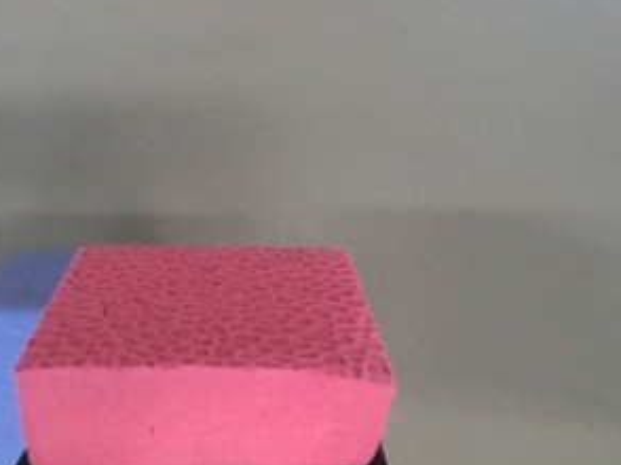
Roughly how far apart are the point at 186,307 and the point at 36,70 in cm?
16.2

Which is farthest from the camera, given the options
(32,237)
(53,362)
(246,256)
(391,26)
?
(32,237)

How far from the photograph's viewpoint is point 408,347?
0.975 ft

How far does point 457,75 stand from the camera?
10.71 inches

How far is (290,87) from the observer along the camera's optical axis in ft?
0.902

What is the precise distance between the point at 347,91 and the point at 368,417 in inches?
6.36

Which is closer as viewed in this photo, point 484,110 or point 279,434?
point 279,434

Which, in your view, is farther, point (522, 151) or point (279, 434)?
point (522, 151)

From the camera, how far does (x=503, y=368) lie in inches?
11.73

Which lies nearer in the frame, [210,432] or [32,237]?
[210,432]

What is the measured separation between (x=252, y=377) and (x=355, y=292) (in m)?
0.039

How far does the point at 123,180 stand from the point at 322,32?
8.6 centimetres

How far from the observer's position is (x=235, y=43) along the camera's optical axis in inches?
10.70

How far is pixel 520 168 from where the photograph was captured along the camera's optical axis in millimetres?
279

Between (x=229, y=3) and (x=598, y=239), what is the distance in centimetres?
14.9

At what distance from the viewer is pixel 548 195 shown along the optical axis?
281 mm

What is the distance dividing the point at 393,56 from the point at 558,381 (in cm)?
12.8

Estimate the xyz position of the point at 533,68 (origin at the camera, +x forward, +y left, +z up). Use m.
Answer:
(0.271, -0.073, 0.054)

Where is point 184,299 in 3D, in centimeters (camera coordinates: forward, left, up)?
(15.3, 2.4, -1.2)

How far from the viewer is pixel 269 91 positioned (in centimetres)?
27.6

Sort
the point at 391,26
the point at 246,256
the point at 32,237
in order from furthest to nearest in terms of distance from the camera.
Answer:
the point at 32,237 > the point at 391,26 > the point at 246,256

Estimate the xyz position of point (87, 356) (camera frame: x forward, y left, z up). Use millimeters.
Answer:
(130, 35, -19)

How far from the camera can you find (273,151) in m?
0.281
